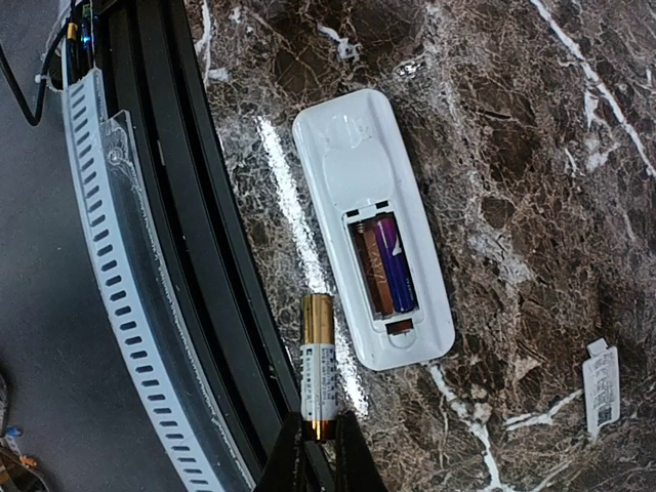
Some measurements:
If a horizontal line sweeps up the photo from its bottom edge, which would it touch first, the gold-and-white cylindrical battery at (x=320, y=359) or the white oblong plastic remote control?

the gold-and-white cylindrical battery

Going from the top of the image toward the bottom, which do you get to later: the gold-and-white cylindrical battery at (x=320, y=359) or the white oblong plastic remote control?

the gold-and-white cylindrical battery

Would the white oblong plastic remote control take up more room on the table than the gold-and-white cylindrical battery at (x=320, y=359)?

yes

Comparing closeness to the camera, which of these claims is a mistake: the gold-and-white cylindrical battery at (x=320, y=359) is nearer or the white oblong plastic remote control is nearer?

the white oblong plastic remote control is nearer

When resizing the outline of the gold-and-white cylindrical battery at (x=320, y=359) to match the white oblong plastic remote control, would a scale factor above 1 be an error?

no

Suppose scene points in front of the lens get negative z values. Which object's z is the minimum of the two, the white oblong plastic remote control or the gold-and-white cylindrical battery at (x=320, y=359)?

the white oblong plastic remote control

